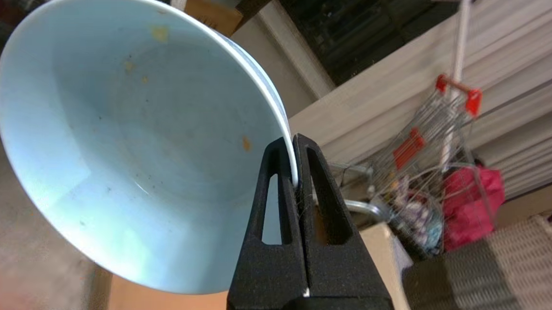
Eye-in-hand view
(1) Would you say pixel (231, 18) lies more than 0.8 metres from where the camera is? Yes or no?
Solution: Yes.
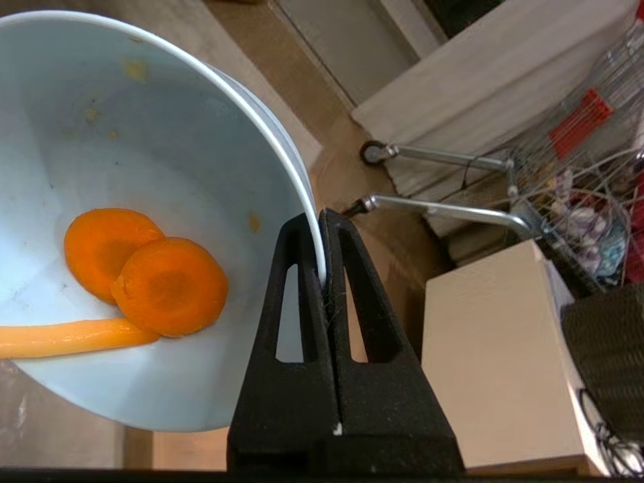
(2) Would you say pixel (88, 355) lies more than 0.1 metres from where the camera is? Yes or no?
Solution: Yes.
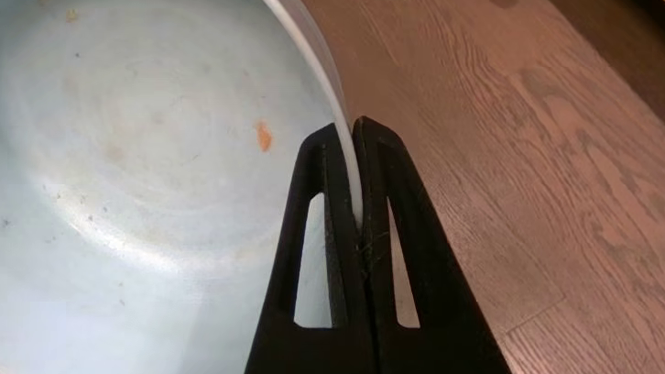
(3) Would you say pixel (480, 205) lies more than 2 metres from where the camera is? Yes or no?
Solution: No.
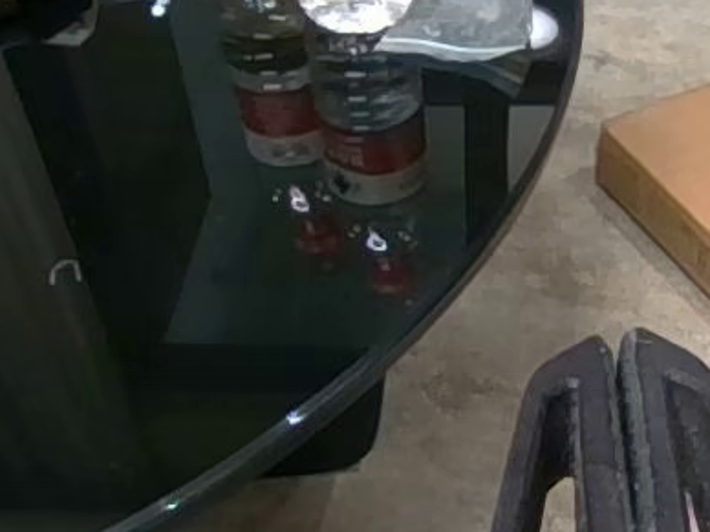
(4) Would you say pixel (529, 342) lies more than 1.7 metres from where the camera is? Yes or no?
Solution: No.
